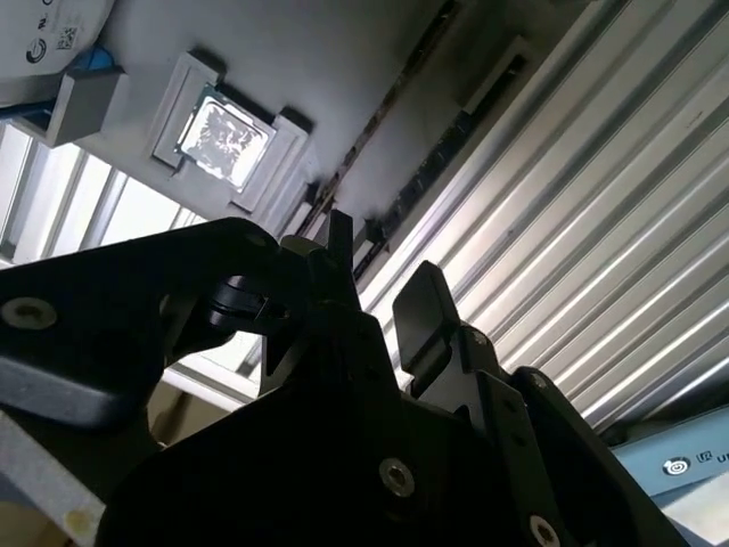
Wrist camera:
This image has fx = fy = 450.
(1) Which one is farther, camera-wise: the point at (488, 49) or the point at (205, 299)?
[A] the point at (488, 49)
[B] the point at (205, 299)
Solution: A
(2) what is distance of the point at (229, 81) to the camera
[A] 0.21 m
[B] 0.04 m
[C] 0.10 m
[D] 0.45 m
Solution: A
(3) What's the camera's distance to the point at (230, 210)?
[A] 0.48 m
[B] 0.24 m
Solution: B
(4) Tell me how far into the scene the point at (391, 261) sits, measured from the camera.
[A] 0.53 m
[B] 0.26 m
Solution: B
